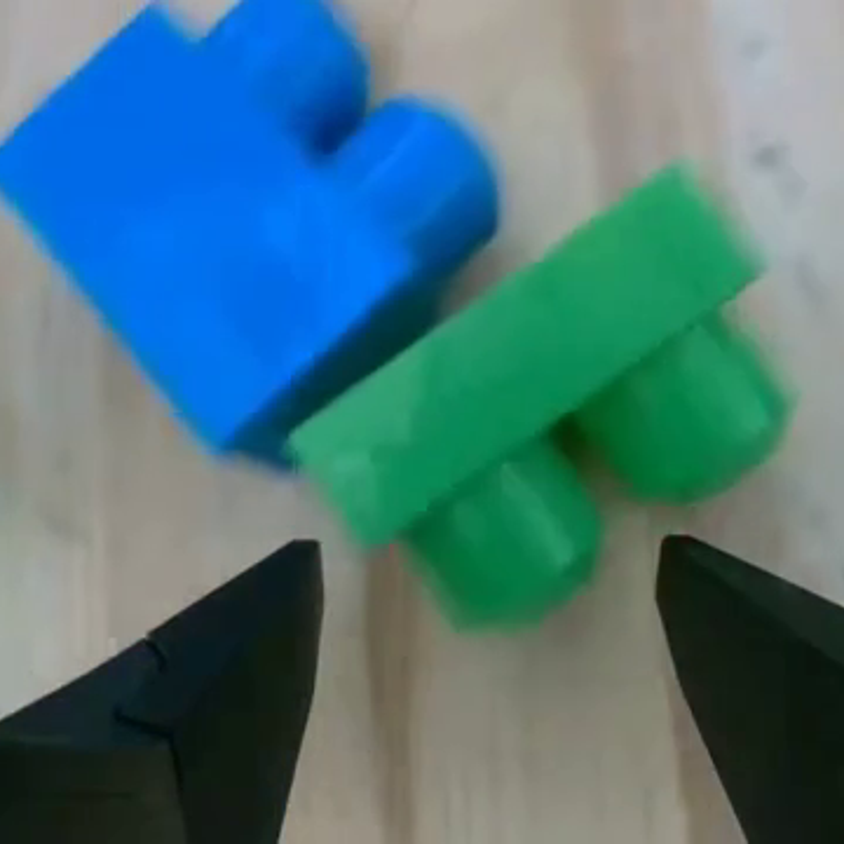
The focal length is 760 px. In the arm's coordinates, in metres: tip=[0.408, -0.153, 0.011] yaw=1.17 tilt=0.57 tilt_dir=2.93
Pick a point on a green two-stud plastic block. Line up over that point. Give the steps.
Green two-stud plastic block: at (561, 411)
Spot straight below the gripper: (484, 562)
Offset right in the picture ≈ 0.011 m
Offset up in the picture ≈ 0.020 m
Picture right, in the arm's axes = (cos(yaw), sin(yaw)) = (cos(1.17), sin(1.17)) = (0.390, 0.921)
Picture up, in the arm's axes = (-sin(yaw), cos(yaw)) = (-0.921, 0.390)
Move = offset right · picture right + offset up · picture up = 0.011 · (0.390, 0.921) + 0.020 · (-0.921, 0.390) = (-0.014, 0.018) m
Goal = tip + move = (0.408, -0.153) + (-0.014, 0.018) = (0.394, -0.135) m
Length of the move = √((-0.014)² + 0.018²) = 0.023 m
Lined up before the move (within 0.02 m)? 0.023 ≥ 0.02, so no
